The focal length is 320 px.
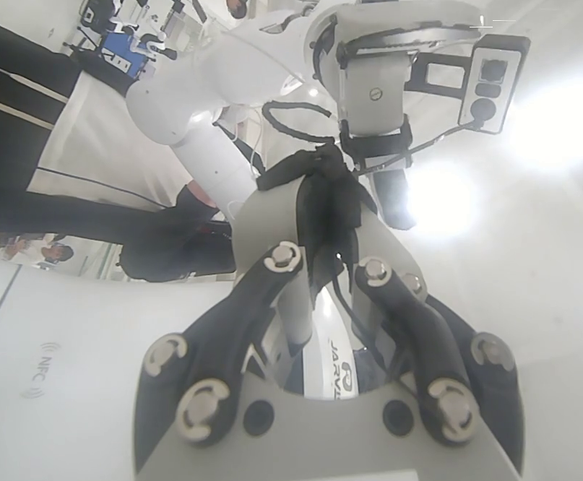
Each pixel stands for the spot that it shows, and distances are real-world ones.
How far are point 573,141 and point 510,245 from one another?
1581 mm

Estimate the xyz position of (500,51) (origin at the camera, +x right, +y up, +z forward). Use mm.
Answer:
(147, 133, 188)

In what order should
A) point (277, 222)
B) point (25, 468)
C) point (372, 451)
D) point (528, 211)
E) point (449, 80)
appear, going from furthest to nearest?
point (528, 211)
point (25, 468)
point (449, 80)
point (277, 222)
point (372, 451)

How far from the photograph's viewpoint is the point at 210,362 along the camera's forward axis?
7.9cm

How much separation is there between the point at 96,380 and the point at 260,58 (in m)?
0.34

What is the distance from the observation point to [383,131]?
0.666ft

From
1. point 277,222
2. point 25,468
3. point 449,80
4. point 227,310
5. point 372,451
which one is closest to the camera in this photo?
point 372,451

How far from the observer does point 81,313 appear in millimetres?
330

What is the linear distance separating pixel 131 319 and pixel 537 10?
636.5 cm

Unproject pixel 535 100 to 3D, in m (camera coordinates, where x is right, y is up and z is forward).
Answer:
(3.451, 1.968, 3.821)

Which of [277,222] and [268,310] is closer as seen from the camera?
[268,310]

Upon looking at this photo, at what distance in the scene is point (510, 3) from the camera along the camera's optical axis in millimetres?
4272

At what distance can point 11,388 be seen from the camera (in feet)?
0.92

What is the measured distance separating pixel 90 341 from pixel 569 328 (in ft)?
16.45

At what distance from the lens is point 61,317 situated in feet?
1.04

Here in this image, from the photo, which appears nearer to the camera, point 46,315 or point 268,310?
point 268,310

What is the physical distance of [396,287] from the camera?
8.7cm

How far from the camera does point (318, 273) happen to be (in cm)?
12.5

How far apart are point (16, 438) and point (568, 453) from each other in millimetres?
5500

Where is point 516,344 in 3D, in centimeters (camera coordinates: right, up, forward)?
(294.1, -130.5, 406.6)

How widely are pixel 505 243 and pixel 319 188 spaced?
4.93m

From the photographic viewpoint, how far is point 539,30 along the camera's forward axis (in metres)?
3.86
